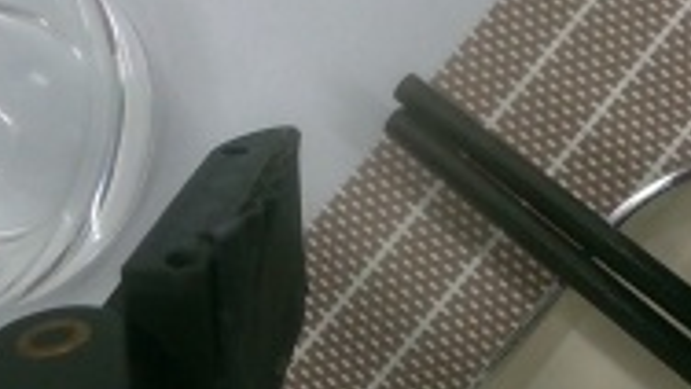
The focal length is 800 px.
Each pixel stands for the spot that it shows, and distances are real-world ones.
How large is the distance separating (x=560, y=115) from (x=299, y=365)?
0.198ft

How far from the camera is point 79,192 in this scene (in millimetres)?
145

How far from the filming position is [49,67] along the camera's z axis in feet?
0.479

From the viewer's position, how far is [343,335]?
13.6 cm

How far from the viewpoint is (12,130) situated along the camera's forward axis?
14.7 centimetres

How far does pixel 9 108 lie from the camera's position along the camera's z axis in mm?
147

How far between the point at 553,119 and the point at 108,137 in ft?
0.252

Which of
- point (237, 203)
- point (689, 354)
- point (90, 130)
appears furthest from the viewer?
point (90, 130)

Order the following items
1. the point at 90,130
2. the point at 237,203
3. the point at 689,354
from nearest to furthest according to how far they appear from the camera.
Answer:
1. the point at 237,203
2. the point at 689,354
3. the point at 90,130

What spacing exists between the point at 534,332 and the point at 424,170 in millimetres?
32

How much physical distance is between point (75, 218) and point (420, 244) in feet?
0.197

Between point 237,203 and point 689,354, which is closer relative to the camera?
point 237,203

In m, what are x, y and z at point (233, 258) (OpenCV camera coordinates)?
(-0.010, 0.006, 0.077)

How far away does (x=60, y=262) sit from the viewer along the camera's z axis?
0.475 ft

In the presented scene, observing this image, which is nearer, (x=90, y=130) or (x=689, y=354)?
(x=689, y=354)

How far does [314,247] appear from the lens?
0.137 m

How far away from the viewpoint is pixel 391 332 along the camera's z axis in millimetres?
135

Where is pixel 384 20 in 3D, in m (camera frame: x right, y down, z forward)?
(0.007, -0.030, 0.136)

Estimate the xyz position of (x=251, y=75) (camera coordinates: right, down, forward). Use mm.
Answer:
(-16, -21, 140)

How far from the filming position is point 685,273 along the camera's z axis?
0.125 metres

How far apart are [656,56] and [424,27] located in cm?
3.9

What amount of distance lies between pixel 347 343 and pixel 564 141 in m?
0.049
